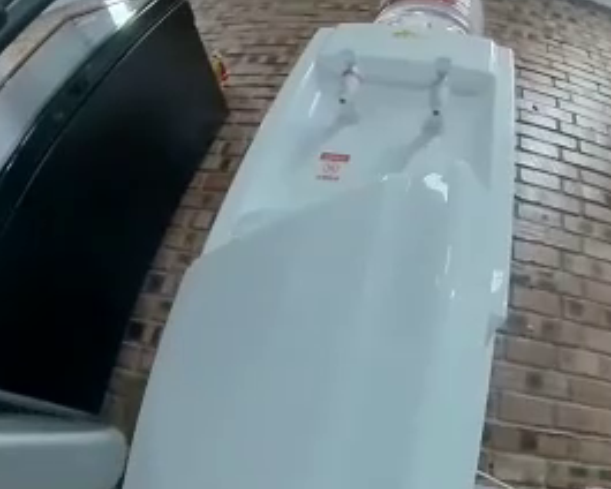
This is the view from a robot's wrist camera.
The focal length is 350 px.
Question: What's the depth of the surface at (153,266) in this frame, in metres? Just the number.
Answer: 0.846

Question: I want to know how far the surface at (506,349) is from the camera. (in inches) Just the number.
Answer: 23.6

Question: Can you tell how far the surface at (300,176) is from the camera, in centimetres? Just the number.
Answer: 41.7

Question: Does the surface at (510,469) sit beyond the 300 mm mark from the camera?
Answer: yep

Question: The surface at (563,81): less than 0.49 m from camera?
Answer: nope

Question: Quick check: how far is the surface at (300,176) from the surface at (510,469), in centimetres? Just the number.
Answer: 61.6

